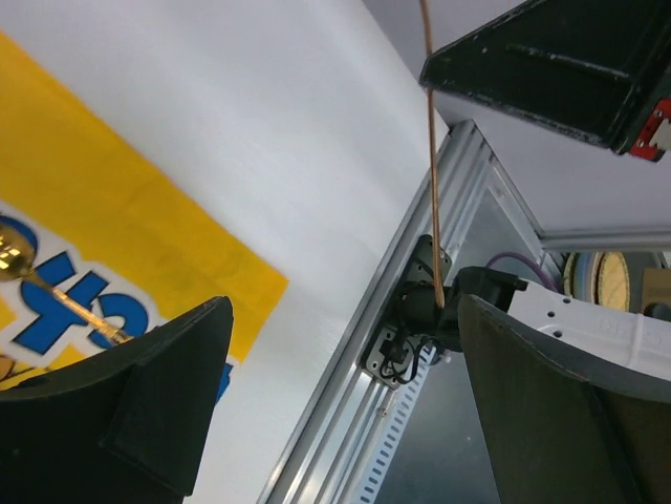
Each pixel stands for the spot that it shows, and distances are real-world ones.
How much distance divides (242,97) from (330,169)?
12.1 centimetres

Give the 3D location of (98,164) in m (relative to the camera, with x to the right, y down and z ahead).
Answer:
(-0.187, -0.068, 0.312)

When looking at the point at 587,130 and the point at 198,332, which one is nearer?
the point at 198,332

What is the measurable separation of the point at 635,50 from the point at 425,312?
0.362 metres

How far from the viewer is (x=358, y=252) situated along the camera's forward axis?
19.10 inches

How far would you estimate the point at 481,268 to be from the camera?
0.432 meters

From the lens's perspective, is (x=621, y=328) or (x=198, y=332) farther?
(x=621, y=328)

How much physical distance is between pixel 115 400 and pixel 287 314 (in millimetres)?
348

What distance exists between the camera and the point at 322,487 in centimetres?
44.7

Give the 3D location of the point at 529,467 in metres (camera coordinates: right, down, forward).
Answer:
(0.043, 0.048, 0.091)

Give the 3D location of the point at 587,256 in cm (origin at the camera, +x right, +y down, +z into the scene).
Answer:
(48.4, 0.8, 79.6)

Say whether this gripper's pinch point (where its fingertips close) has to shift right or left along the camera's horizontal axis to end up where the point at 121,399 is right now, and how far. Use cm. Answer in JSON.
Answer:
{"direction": "left", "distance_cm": 4.3}

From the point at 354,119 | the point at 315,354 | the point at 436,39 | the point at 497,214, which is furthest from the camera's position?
the point at 497,214

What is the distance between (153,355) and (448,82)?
153 mm

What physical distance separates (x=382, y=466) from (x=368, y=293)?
214 mm

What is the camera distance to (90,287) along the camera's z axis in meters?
0.309

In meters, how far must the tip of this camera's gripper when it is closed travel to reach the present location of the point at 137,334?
0.250

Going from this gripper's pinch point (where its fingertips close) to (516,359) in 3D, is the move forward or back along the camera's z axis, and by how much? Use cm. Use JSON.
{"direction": "back", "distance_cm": 5.1}

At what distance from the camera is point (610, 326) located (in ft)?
1.165

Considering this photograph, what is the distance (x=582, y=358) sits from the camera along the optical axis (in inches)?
3.46

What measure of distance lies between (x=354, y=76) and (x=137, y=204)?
294 millimetres

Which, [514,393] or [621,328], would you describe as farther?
[621,328]

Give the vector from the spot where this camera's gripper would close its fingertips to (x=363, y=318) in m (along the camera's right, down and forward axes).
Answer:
(0.026, 0.059, 0.341)

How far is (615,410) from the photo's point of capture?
0.062 metres

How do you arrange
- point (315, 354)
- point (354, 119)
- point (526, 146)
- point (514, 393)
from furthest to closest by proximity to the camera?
point (526, 146) → point (354, 119) → point (315, 354) → point (514, 393)

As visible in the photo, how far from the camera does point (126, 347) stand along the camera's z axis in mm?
96

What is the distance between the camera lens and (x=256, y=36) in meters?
0.403
